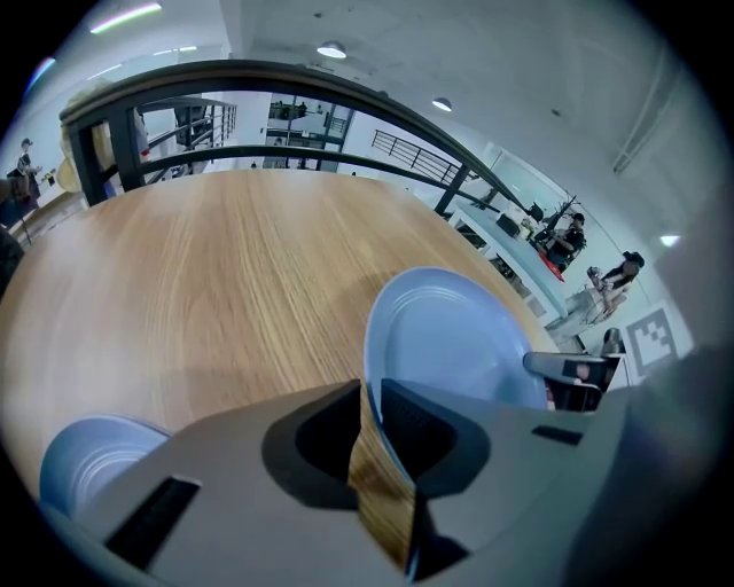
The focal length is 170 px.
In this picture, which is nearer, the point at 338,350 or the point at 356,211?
the point at 338,350

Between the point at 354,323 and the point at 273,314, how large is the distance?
0.247ft

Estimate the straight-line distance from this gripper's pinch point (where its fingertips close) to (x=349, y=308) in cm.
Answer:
7.8

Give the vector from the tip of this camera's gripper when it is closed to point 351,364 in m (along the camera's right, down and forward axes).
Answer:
(-0.022, 0.004, 0.028)

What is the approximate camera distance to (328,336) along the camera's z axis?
0.15 m

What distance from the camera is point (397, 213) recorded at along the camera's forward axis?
0.37m

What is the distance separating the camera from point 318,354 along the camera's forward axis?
134 mm

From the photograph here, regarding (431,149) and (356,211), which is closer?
(356,211)

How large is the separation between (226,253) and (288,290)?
0.09 meters

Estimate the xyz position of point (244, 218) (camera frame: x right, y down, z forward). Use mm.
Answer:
(-174, -109, 202)

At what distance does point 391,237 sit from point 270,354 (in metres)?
0.25

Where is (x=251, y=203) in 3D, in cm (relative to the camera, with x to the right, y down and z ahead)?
(-18.7, -14.8, 22.7)

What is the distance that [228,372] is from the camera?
0.331 feet

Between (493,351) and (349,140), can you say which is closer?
(493,351)

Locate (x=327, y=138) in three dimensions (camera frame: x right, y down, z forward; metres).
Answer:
(-1.448, -5.601, 4.785)

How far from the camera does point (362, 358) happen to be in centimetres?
14.5

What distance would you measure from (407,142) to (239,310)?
6825 mm

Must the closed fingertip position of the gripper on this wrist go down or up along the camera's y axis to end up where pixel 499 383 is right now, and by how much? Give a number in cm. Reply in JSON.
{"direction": "down", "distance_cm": 5.3}

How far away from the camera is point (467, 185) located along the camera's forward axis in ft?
10.57

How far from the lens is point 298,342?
0.14 metres

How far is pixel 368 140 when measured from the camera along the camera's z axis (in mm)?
5023

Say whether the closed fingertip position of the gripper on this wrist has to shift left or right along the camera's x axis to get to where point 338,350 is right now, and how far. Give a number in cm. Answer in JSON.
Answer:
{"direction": "left", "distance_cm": 3.3}

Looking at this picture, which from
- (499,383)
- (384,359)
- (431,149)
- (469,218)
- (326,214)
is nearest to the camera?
(384,359)

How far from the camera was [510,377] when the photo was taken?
6.60 inches

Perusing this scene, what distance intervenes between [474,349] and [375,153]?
24.573ft

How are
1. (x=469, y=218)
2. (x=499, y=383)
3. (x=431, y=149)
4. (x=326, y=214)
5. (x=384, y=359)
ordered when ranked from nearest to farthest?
(x=384, y=359), (x=499, y=383), (x=326, y=214), (x=469, y=218), (x=431, y=149)

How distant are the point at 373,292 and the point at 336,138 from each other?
295.65 inches
